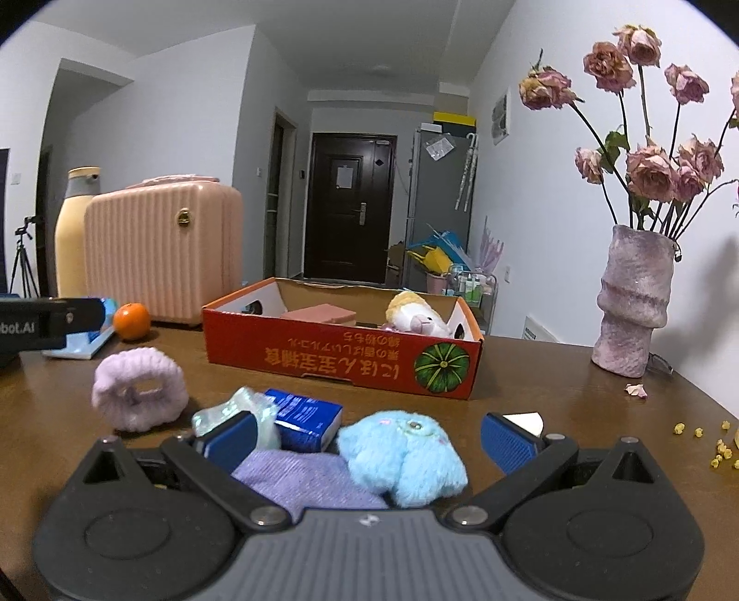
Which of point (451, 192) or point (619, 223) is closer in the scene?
point (619, 223)

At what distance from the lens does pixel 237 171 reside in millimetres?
2458

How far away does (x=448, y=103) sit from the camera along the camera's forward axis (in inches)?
118.64

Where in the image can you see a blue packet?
[303,419]

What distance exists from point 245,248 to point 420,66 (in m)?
2.653

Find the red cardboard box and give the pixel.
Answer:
(342,363)

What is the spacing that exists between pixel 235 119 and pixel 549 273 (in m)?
2.540

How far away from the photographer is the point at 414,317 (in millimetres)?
418

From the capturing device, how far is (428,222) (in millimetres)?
2846

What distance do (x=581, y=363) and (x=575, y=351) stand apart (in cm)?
6.6

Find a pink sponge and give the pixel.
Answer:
(319, 315)

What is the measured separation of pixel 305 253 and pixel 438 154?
2618 mm

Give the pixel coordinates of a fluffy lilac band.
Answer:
(139,389)

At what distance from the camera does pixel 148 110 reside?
7.128 feet

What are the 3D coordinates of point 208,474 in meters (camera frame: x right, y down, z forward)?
(-0.037, 0.032, 0.067)

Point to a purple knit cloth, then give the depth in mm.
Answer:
[310,483], 182 mm

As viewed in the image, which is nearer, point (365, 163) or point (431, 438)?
point (431, 438)

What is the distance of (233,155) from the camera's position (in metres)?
2.323

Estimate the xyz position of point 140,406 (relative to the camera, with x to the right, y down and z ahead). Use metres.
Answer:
(-0.205, 0.064, 0.252)

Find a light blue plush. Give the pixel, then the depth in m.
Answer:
[402, 456], 0.218 m

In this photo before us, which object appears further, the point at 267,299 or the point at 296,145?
the point at 296,145

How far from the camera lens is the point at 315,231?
463.5 centimetres

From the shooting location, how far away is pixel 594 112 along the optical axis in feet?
2.560
